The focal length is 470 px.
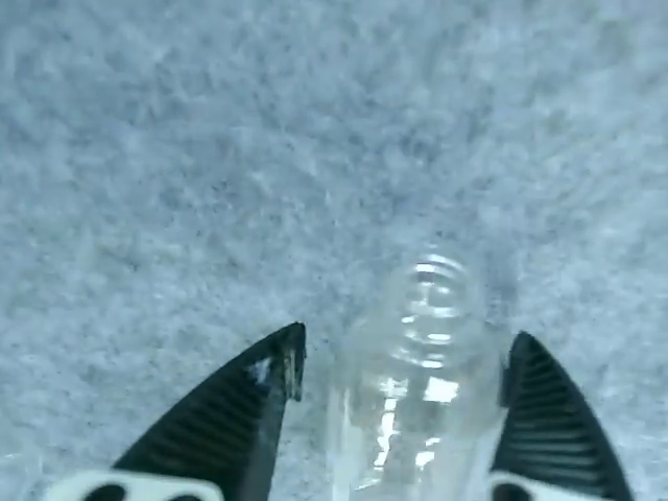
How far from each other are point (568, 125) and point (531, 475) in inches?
2.60

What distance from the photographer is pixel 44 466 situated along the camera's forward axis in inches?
7.70

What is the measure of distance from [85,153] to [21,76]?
20 mm

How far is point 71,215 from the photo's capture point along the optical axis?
124 mm

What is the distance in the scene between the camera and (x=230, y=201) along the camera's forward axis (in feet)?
0.38

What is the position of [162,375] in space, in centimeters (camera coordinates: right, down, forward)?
(-6.0, 4.0, 15.4)

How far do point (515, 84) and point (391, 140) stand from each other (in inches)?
1.04

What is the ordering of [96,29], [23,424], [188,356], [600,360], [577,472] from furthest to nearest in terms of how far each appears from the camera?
[23,424]
[188,356]
[600,360]
[96,29]
[577,472]

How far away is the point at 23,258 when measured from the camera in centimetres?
13.4

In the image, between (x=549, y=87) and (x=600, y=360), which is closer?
(x=549, y=87)

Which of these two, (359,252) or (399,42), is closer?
(399,42)

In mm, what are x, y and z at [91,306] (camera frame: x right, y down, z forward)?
(-76, 16, 141)

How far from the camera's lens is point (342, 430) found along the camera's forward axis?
0.15 metres

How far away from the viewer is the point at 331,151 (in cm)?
10.5

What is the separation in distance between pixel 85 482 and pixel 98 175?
7.4cm

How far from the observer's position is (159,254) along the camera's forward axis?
4.98 inches

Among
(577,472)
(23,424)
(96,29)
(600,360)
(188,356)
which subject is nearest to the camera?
(577,472)

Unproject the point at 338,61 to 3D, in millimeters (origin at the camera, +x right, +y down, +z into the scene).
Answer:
(-1, -38, 94)

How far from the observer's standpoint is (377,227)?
0.372ft

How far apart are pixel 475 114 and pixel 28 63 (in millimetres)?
97

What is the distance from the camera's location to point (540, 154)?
0.10 m

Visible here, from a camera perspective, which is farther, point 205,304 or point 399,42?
point 205,304

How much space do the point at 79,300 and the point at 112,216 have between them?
0.115ft
